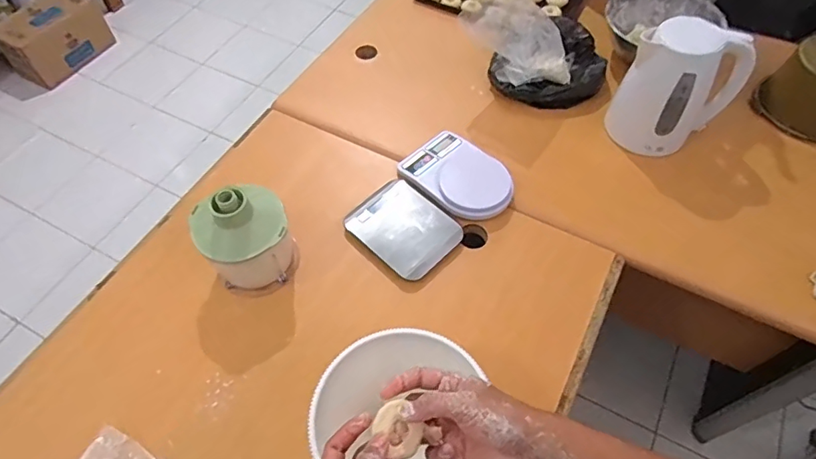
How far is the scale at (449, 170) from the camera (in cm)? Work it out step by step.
Edges: (418, 148), (502, 211)
Real size: about 18.9 cm
Size in pixels = sqrt((502 - 418)^2 + (211 - 148)^2) = 105 px
Focal length: about 520 px
Depth = focal length * real size / size in pixels = 520 * 18.9 / 105 = 93.6 cm
